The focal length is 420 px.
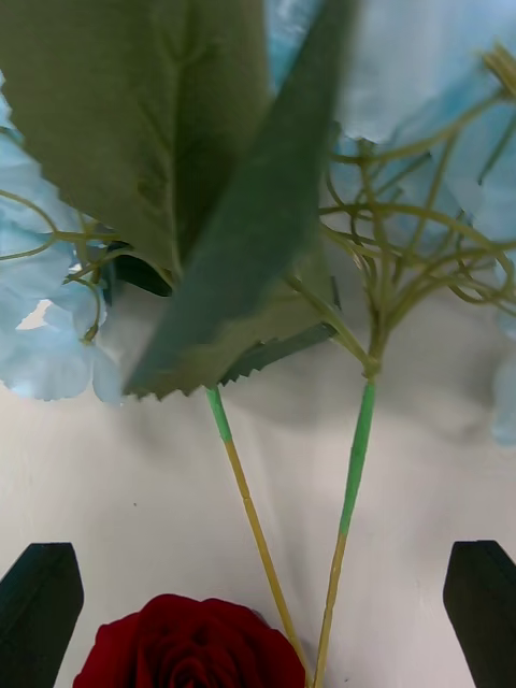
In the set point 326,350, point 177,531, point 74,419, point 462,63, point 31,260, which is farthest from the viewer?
point 74,419

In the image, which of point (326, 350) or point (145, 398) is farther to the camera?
point (145, 398)

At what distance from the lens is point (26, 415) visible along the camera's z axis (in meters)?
0.235

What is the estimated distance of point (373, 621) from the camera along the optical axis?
5.96 inches

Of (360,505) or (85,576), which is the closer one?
(360,505)

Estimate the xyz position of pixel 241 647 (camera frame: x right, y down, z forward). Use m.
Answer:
(-0.004, 0.104, 0.144)

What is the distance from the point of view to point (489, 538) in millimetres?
140

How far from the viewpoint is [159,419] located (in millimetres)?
198

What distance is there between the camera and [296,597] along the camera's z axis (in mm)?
164

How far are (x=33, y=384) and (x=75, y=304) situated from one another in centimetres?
3.6

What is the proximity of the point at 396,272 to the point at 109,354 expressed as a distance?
0.152 metres

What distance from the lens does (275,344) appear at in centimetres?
12.7

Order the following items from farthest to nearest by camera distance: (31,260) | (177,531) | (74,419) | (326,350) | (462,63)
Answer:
(74,419), (177,531), (326,350), (31,260), (462,63)

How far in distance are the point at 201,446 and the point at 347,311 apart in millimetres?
86

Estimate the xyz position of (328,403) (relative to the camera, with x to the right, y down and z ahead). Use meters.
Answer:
(0.030, 0.023, 0.166)

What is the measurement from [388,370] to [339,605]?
0.090 metres

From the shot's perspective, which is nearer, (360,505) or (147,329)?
(360,505)

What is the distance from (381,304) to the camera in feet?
0.378

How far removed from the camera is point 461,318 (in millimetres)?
149

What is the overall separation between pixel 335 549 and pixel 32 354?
0.135 metres

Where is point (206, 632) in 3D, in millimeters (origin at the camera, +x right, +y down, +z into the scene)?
(-16, 102, 149)

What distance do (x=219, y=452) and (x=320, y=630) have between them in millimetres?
78

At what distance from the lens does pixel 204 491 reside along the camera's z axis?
7.27 inches
